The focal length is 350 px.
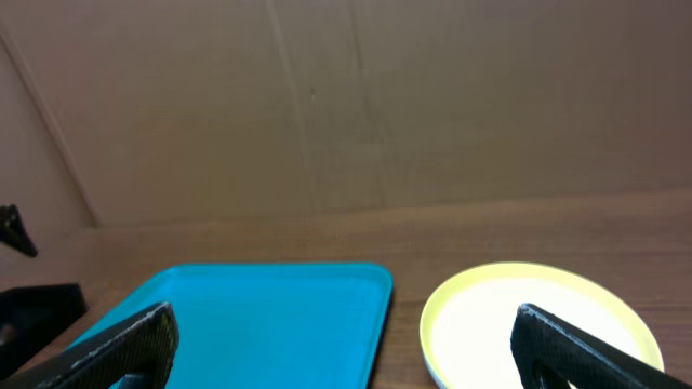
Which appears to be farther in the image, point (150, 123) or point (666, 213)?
point (150, 123)

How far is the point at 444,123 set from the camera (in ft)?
1.88

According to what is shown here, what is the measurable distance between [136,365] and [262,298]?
1.393 feet

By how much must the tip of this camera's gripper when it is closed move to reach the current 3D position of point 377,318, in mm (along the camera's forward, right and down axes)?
(303, 40, 107)

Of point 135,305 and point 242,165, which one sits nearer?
point 135,305

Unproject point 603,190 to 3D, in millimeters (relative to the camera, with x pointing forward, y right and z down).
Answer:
(538, 404, -4)

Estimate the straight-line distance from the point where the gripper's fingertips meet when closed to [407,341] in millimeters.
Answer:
300

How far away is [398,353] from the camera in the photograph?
1.154ft

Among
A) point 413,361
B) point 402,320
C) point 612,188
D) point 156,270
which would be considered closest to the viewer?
point 413,361

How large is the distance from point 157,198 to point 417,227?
2.085 feet

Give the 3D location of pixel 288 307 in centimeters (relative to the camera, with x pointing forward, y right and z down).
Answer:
(45.5, -7.1, 14.9)

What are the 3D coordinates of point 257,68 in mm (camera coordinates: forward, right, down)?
(634, -154, -226)

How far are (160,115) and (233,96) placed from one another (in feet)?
0.63

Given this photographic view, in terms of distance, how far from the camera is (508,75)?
51.9 centimetres

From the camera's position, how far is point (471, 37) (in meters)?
0.51

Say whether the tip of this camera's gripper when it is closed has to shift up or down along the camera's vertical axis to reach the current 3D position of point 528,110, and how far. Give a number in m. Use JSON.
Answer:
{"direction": "up", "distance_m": 0.160}

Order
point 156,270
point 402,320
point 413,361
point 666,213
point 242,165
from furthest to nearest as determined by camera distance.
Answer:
point 242,165, point 156,270, point 666,213, point 402,320, point 413,361

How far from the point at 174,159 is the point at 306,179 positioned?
1.045ft

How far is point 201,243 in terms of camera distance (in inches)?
27.76

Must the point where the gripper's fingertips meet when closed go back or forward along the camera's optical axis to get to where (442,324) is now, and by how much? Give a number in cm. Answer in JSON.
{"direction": "forward", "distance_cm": 26.0}

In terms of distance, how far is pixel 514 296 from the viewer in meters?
0.37

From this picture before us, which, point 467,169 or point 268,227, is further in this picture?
point 268,227

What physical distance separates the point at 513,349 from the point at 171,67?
2.504 ft

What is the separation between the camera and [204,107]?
0.70 m

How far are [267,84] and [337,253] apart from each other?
1.091ft

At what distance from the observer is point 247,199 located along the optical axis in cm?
76.2

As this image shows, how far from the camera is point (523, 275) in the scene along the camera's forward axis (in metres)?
0.38
